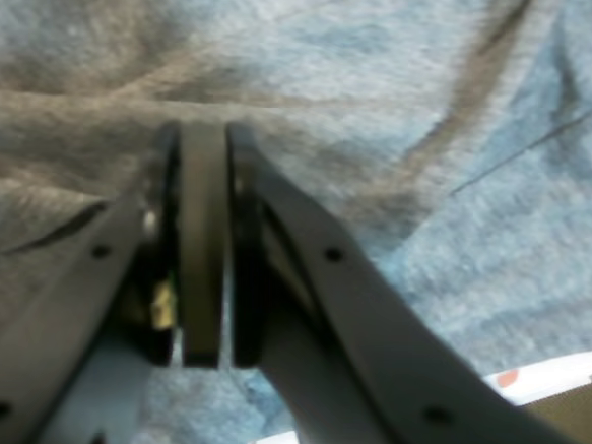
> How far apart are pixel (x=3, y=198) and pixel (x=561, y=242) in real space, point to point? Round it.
18 cm.
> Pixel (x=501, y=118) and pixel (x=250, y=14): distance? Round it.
8 cm.
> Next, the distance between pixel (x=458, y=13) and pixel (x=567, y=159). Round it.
6 cm.
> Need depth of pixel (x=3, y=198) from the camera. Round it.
16 cm.
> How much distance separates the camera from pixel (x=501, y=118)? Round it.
18 cm.
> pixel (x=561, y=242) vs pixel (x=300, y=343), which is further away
Pixel (x=561, y=242).
